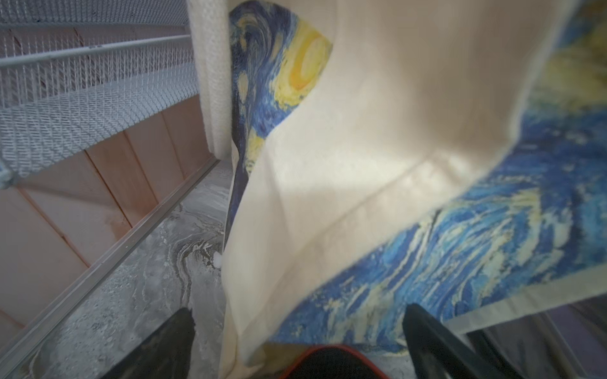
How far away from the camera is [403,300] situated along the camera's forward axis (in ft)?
0.32

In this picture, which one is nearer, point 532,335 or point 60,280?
point 532,335

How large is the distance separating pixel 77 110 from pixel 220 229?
0.548ft

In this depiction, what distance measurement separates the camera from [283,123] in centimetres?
9.3

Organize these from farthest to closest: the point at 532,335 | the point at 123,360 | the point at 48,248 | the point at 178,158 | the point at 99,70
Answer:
1. the point at 178,158
2. the point at 48,248
3. the point at 532,335
4. the point at 99,70
5. the point at 123,360

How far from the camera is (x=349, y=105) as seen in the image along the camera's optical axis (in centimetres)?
6.7

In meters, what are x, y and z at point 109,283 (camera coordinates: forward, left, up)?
(0.206, 0.190, -0.086)

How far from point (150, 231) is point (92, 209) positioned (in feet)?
0.22

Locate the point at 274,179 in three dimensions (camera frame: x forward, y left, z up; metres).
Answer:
(0.086, 0.012, 0.004)

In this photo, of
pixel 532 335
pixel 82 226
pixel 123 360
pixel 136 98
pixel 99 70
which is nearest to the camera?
pixel 123 360

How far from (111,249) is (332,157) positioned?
298 millimetres

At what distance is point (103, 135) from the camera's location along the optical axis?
0.14m

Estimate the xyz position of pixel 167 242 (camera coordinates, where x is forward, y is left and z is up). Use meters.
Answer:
(0.245, 0.157, -0.057)

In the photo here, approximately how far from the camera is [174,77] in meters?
0.18

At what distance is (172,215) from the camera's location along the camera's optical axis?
0.28 meters

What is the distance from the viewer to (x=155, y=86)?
0.17m

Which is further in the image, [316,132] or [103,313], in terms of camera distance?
[103,313]

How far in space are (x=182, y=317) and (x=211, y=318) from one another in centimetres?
11.8

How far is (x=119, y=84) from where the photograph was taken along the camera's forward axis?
0.14m

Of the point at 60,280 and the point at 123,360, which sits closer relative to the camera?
the point at 123,360

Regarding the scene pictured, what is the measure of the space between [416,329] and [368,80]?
87 mm

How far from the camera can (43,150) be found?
10.9 cm

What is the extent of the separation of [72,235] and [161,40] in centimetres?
22.7
